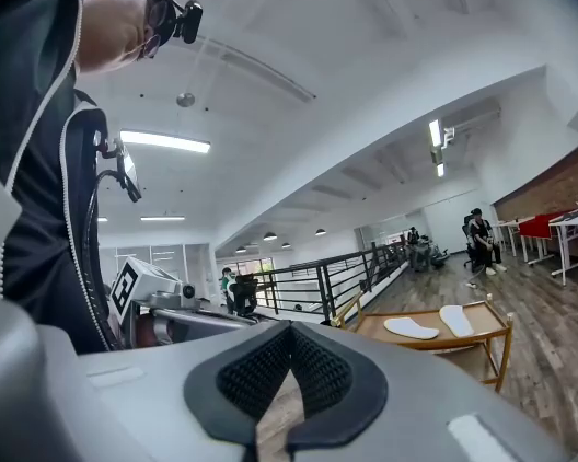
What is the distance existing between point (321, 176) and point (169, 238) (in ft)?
16.325

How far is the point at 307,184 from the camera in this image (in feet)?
7.845

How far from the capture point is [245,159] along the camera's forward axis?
365.1 centimetres

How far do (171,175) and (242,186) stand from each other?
6.044 ft

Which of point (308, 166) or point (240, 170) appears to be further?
point (240, 170)

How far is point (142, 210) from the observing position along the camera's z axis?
4557 mm

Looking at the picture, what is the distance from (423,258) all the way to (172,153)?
6713mm

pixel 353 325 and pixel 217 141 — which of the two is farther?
pixel 217 141

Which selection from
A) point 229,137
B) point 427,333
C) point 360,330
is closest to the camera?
point 427,333

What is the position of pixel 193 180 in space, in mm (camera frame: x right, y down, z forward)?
(-2530, -1361, 3962)

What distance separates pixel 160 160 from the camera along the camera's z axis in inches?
115.39

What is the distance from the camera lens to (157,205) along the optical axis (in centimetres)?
455.6

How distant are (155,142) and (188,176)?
7.571 ft

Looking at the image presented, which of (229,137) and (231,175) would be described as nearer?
(229,137)

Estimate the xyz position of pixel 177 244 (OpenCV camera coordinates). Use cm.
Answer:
(-357.1, 41.1, 474.3)

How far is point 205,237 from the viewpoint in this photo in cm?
535.0

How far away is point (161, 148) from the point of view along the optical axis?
104.05 inches

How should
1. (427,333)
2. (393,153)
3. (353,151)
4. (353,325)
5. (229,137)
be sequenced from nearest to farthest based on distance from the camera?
(427,333)
(353,151)
(353,325)
(229,137)
(393,153)

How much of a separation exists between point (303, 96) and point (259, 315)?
13.588 ft

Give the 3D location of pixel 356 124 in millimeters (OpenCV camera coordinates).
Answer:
(808, -1309, 1740)

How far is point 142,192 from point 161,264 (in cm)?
224.6

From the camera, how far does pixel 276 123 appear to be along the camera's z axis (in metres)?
2.790

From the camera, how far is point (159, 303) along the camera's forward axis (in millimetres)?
148
